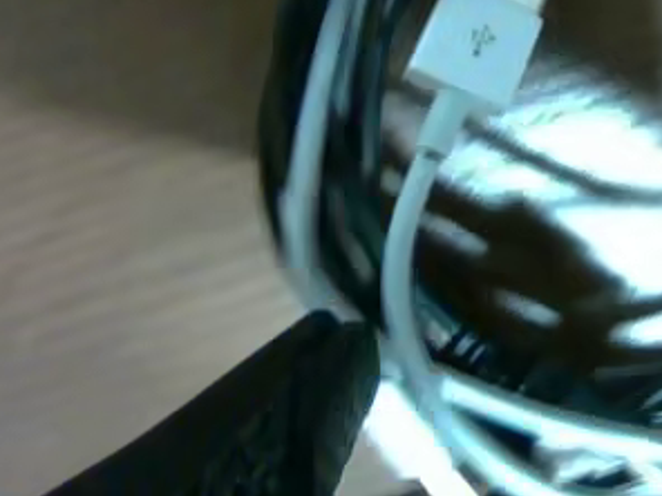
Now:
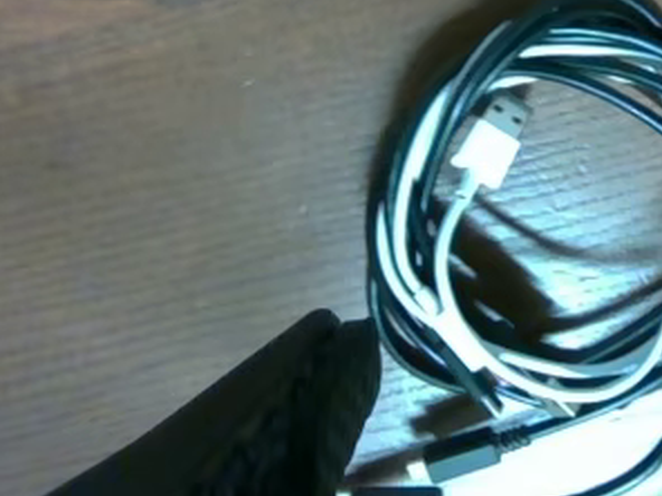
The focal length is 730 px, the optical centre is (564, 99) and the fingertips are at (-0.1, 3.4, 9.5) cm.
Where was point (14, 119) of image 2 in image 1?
out of view
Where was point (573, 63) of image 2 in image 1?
out of view
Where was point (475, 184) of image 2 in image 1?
[457, 116]
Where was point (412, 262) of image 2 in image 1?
[344, 277]
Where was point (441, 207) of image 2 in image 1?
[402, 156]
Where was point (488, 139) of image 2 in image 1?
[476, 19]
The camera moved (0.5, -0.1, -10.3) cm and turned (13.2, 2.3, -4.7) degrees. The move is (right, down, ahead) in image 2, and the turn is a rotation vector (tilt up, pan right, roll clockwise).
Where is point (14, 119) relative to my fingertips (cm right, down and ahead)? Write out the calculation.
Same point in image 1: out of view, so can't triangulate
Depth by eye ~ 19.5 cm
Right of the camera ~ -14.9 cm
Down from the camera ~ 0.5 cm
From the fingertips = (right, down, depth) - fingertips = (-14.9, 0.5, 19.5) - (-0.1, 3.4, 9.5) = (-14.8, -2.9, 10.0) cm
Between the fingers? no
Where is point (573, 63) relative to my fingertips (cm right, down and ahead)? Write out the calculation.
Same point in image 1: out of view, so can't triangulate
Depth by eye ~ 19.8 cm
Right of the camera = (x - centre x) * depth / focal length = (573 - 564) * 19.8 / 730 = 0.2 cm
Down from the camera = (y - centre y) * depth / focal length = (63 - 99) * 19.8 / 730 = -1.0 cm
From the fingertips = (right, down, depth) - fingertips = (0.2, -1.0, 19.8) - (-0.1, 3.4, 9.5) = (0.3, -4.4, 10.3) cm
Between the fingers? no
